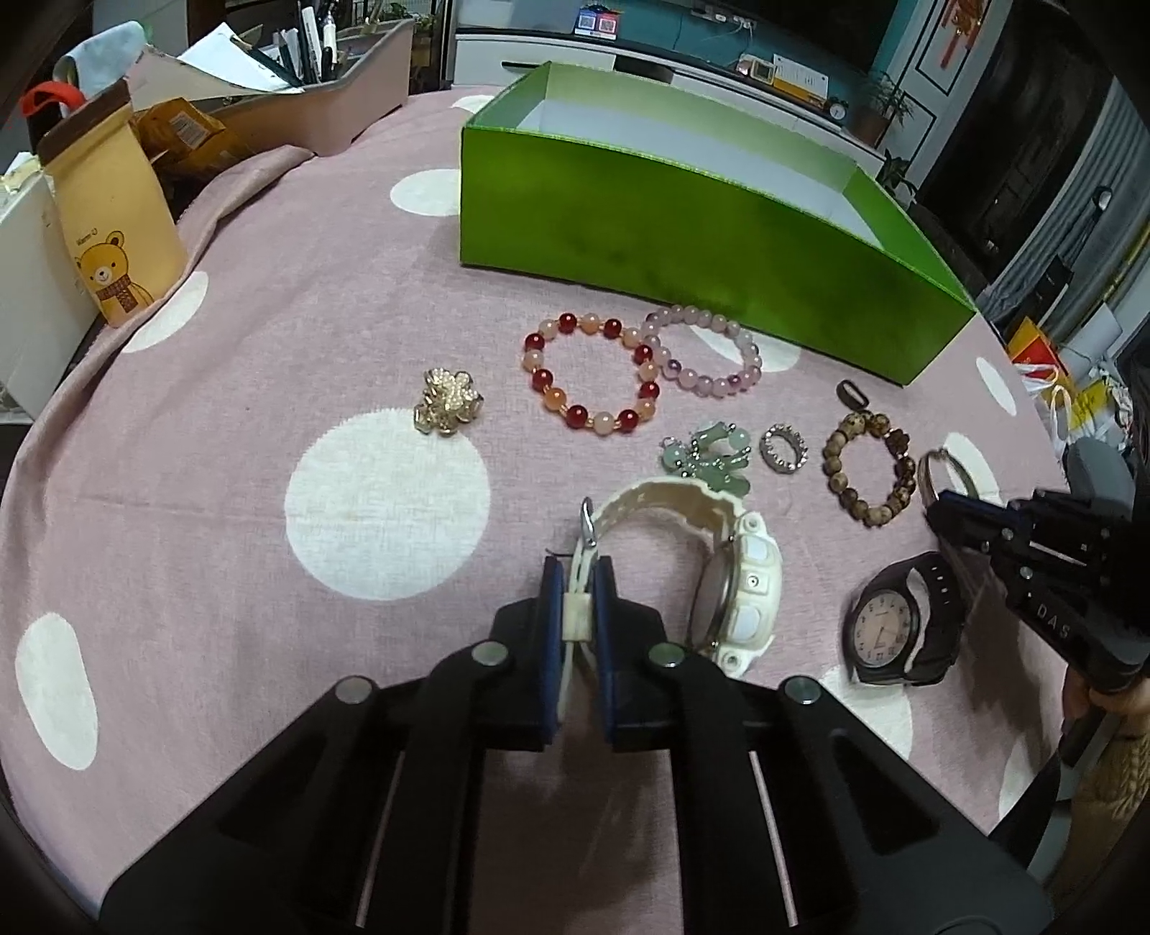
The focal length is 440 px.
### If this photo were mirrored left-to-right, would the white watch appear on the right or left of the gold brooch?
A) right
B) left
B

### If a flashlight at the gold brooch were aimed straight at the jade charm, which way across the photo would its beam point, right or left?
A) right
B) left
A

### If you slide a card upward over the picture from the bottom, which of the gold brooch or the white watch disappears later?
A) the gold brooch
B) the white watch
A

